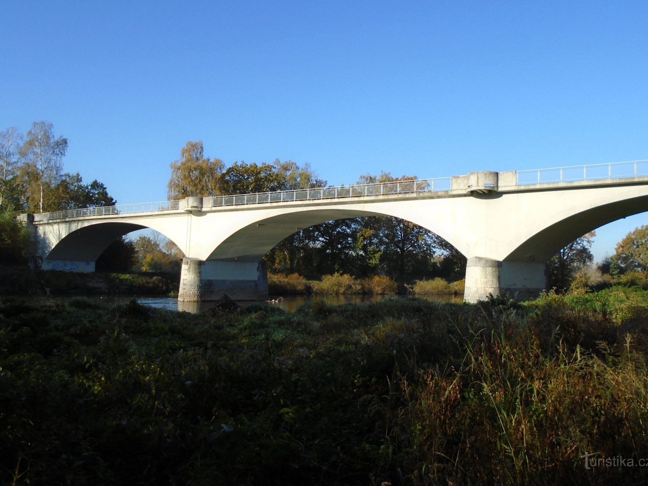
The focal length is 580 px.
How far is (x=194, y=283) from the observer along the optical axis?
37.0m

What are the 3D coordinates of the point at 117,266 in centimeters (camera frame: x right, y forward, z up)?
(-1958, 5522, -223)

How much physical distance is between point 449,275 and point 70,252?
109 feet

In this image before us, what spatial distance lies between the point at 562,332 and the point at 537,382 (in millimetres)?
2083

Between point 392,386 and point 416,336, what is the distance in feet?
4.85

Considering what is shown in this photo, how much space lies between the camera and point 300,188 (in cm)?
5395

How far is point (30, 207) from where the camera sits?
52.7 metres

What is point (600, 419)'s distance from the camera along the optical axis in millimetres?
3309

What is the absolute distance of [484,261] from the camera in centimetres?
2474

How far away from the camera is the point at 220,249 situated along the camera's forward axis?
37.1 meters

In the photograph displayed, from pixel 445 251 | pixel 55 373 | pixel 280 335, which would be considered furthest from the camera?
pixel 445 251

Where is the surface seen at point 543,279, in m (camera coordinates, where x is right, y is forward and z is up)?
(10.69, 27.78, -1.78)

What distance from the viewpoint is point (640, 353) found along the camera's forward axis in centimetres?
424

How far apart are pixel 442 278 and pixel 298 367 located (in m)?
47.0

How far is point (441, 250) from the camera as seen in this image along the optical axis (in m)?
53.2

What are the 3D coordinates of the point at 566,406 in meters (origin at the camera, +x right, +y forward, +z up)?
(1.47, 3.47, -0.99)

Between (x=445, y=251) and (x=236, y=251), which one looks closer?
(x=236, y=251)

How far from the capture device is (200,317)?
1311cm

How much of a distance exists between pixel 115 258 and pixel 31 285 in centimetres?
1986

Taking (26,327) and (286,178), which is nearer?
(26,327)

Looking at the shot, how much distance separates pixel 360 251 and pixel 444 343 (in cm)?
4679

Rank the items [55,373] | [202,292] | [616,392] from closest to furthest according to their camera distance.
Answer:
[616,392] < [55,373] < [202,292]

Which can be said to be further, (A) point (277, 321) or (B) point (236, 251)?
(B) point (236, 251)
